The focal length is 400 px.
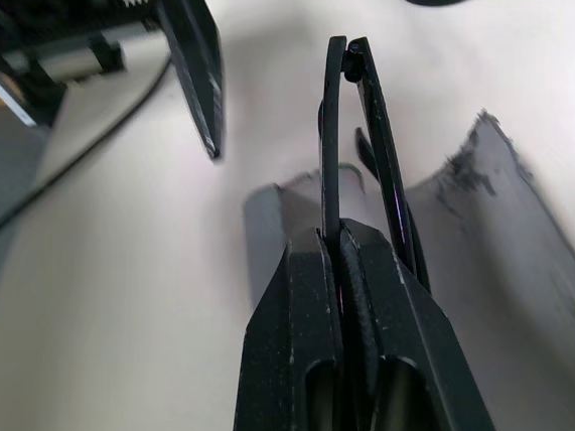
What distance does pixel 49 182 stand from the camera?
24.6 centimetres

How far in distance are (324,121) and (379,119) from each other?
16 millimetres

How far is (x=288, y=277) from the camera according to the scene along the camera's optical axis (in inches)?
2.80

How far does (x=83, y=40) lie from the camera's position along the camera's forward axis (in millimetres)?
143

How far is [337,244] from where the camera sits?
0.085m

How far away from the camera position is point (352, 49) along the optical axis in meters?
0.113

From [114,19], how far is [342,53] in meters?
0.098

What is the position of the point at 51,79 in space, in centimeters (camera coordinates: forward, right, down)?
(14.0, -8.4, -4.8)

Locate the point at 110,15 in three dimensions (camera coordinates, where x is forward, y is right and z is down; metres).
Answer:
(0.153, -0.069, -0.078)

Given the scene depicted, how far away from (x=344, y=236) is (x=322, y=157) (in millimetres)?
25

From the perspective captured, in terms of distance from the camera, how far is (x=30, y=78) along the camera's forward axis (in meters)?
0.133

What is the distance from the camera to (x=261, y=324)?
0.064 meters

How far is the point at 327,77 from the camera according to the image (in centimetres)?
10.5

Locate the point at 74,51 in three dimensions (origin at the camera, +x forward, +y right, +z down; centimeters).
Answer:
(14.2, -7.7, -5.9)

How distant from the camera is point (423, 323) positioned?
0.202 ft
